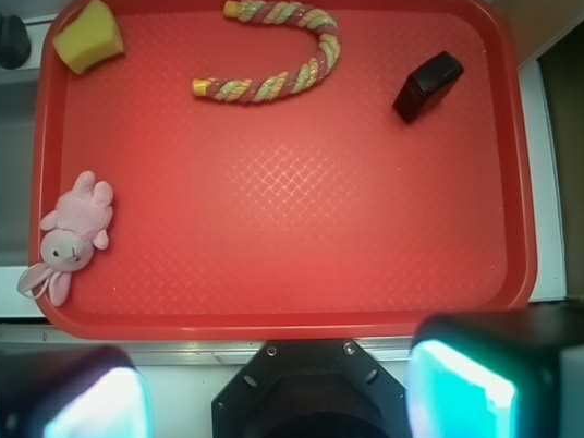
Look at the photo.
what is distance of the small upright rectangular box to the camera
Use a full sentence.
The range from the camera to the small upright rectangular box is 27.0 cm.
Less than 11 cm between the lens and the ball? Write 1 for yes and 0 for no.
I don't see a ball.
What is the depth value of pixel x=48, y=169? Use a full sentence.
Measured from the camera, pixel x=48, y=169 is 28.9 cm away.
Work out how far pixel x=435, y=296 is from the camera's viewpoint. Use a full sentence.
Pixel x=435, y=296 sits 29.8 cm from the camera.
